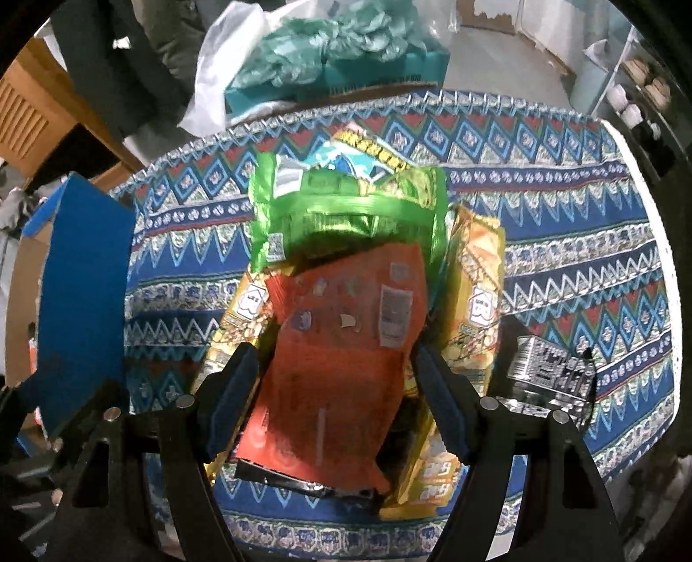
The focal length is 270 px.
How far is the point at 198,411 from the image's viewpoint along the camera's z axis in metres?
0.067

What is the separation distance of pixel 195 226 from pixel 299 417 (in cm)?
19.5

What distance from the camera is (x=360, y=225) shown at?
14.7 centimetres

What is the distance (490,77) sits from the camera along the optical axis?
689 millimetres

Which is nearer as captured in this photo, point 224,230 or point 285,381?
point 285,381

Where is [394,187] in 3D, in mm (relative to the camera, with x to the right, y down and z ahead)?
(28, -53, 147)

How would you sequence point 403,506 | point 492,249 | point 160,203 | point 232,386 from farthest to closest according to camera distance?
point 160,203 → point 492,249 → point 403,506 → point 232,386

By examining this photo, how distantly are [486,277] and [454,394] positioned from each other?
0.368ft

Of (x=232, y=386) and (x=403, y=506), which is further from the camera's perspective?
(x=403, y=506)

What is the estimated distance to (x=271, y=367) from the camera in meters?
0.138

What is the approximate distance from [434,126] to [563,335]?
223 mm

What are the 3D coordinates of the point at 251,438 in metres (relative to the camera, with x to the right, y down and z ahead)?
(-0.057, 0.098, 0.140)

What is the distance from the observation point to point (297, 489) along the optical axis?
139 millimetres

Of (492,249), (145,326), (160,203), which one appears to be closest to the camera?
(492,249)

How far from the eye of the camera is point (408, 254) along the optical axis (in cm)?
14.4

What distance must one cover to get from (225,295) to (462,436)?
200 millimetres

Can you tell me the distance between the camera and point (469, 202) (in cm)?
21.0

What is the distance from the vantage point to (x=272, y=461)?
0.435ft

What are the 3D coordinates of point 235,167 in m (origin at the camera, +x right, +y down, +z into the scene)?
(-0.110, -0.114, 0.238)

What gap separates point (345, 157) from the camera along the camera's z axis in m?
0.202

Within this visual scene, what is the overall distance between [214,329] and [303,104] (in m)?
0.337

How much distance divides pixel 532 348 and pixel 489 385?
39mm

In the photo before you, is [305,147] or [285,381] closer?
[285,381]
